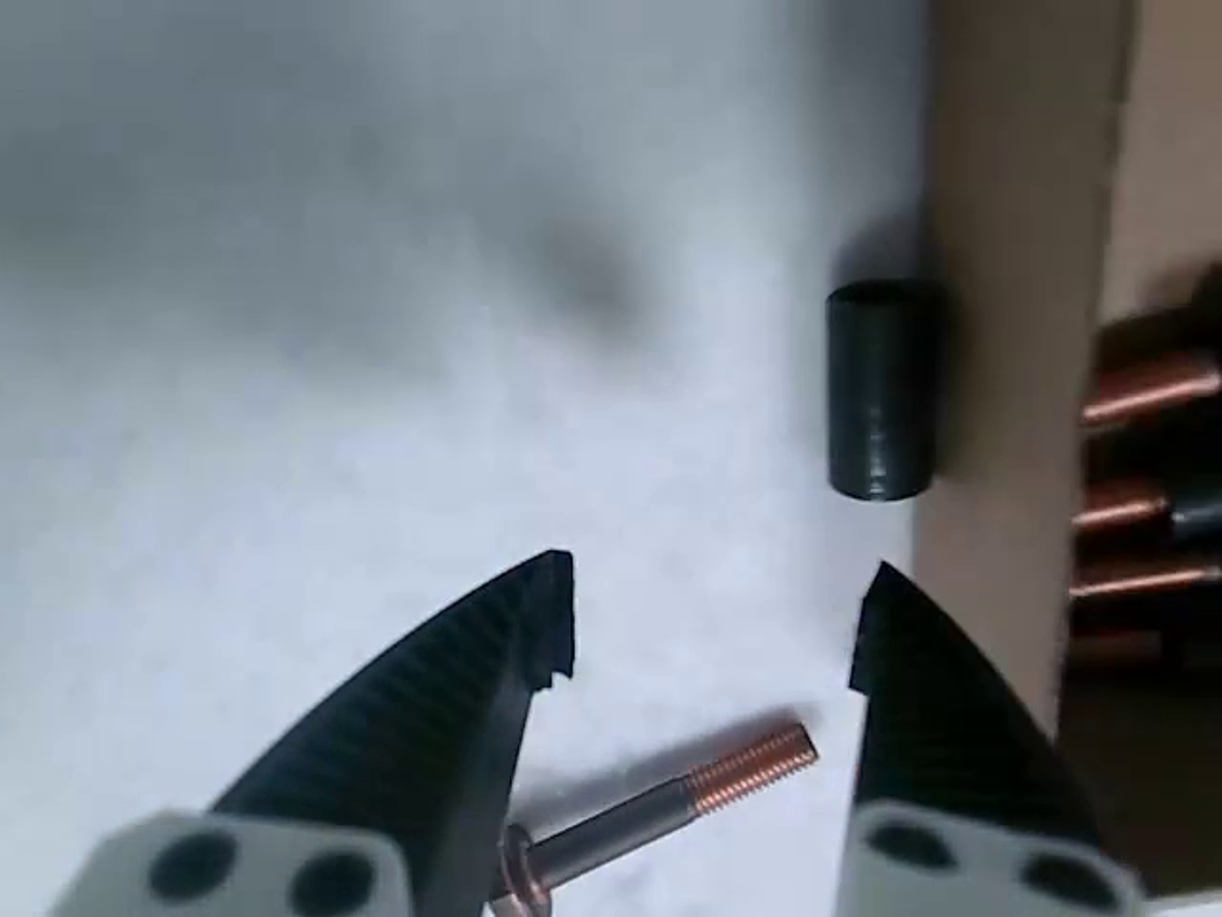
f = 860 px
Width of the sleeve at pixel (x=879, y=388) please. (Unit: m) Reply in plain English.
Measured across, the sleeve at pixel (x=879, y=388) comes to 0.019 meters.

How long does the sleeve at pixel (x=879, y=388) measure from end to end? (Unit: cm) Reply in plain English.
The real-world length of the sleeve at pixel (x=879, y=388) comes to approximately 3.8 centimeters.

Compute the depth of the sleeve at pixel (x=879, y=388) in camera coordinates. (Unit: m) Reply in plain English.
Measured from the camera, the sleeve at pixel (x=879, y=388) is 0.144 meters away.

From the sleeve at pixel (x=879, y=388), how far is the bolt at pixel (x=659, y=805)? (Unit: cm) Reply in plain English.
Taking depth into account, the sleeve at pixel (x=879, y=388) and the bolt at pixel (x=659, y=805) are 10.0 centimeters apart.

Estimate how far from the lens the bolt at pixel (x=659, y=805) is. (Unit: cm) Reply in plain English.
Along the camera's viewing axis, the bolt at pixel (x=659, y=805) is 18.3 centimeters out.

